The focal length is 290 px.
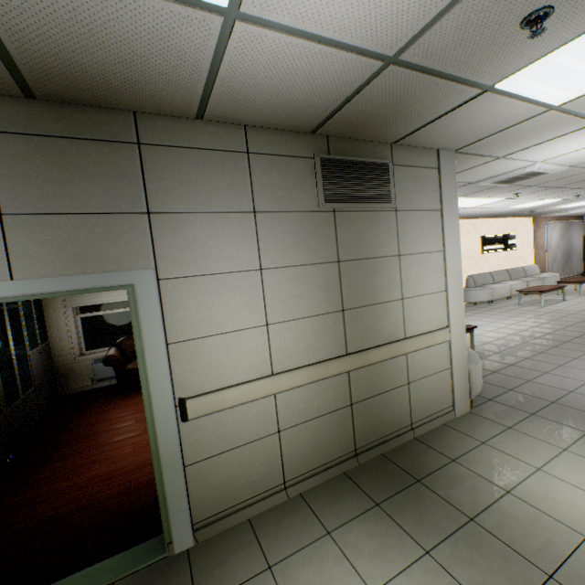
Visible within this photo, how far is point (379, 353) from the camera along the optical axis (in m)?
3.08

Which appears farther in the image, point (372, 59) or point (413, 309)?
point (413, 309)

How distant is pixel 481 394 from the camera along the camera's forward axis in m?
4.22

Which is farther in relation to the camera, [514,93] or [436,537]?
[514,93]

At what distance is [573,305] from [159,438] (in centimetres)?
1211

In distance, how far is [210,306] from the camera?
2.34 metres

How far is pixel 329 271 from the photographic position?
284 cm

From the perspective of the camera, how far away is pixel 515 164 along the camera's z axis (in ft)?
14.6

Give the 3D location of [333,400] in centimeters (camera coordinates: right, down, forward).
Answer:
(40, 107, 289)

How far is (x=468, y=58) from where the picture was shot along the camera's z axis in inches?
73.2

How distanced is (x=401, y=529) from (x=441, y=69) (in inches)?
131

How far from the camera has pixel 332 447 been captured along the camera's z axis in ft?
9.53

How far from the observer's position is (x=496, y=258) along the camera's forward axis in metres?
12.5

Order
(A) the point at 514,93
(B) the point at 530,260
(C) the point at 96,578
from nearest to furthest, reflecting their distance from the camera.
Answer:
1. (C) the point at 96,578
2. (A) the point at 514,93
3. (B) the point at 530,260

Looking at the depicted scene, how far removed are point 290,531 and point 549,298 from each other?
42.1ft

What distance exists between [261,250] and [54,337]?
5.79 metres

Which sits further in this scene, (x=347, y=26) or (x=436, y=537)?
(x=436, y=537)

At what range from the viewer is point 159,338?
7.10 ft

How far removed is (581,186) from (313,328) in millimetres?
8368

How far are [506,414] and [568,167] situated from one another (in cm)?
434

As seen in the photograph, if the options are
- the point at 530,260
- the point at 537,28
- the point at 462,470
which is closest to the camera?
the point at 537,28

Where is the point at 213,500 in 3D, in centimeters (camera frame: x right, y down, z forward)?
(-65, 170, 239)

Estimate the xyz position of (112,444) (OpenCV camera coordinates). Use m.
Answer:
(-2.40, 2.04, 3.92)
